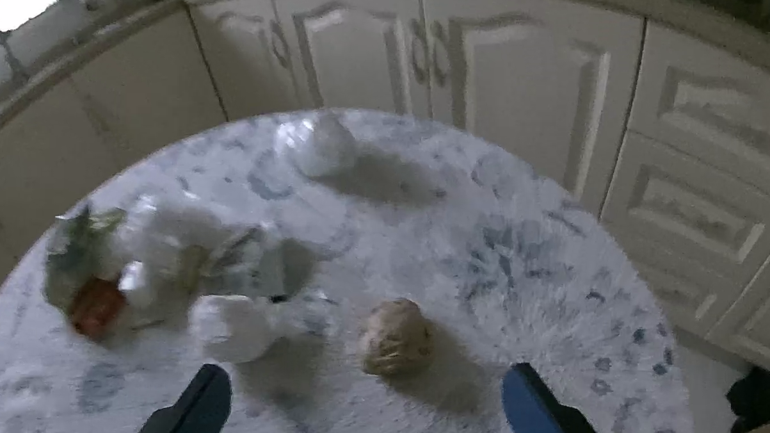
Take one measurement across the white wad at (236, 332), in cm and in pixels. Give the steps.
Real size ~ 3.6 cm
Opposite edges: (236, 364), (238, 295)
Apparent size = sqrt((238 - 236)**2 + (364 - 295)**2) = 69 px
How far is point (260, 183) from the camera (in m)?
0.307
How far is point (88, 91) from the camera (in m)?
0.850
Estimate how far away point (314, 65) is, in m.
0.907
